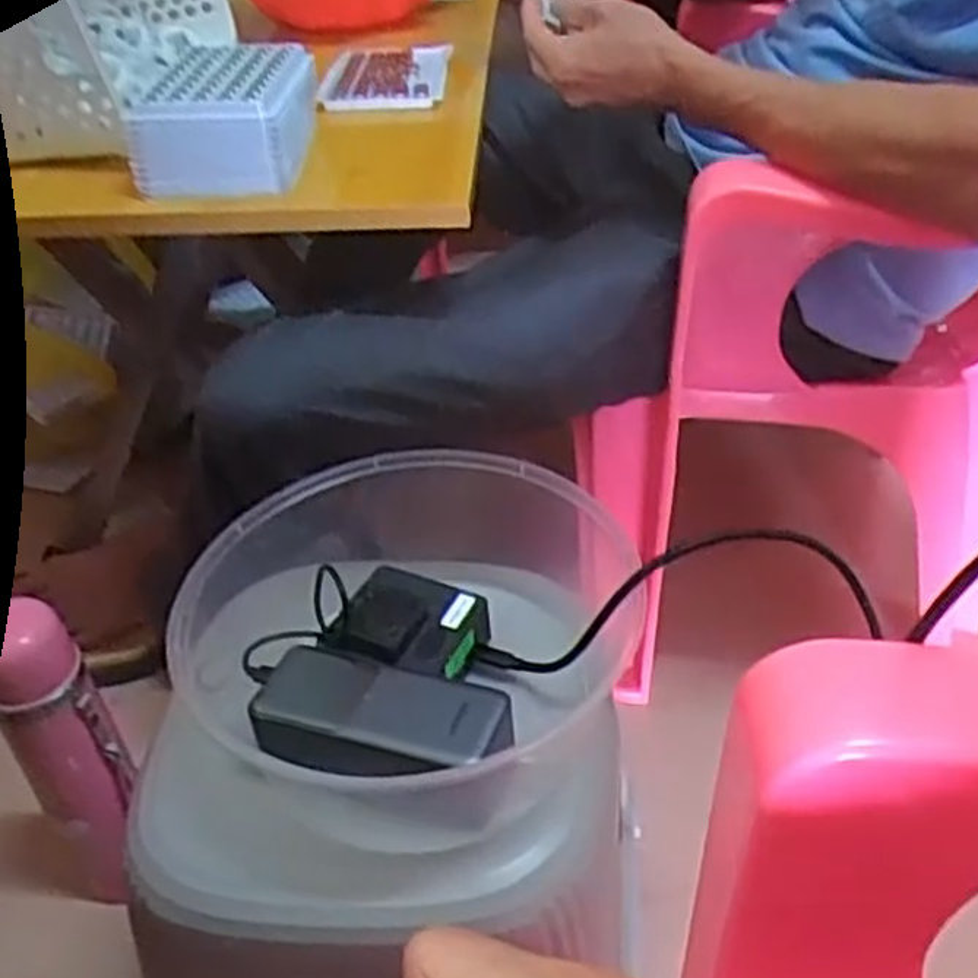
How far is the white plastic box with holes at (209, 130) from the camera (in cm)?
66.7
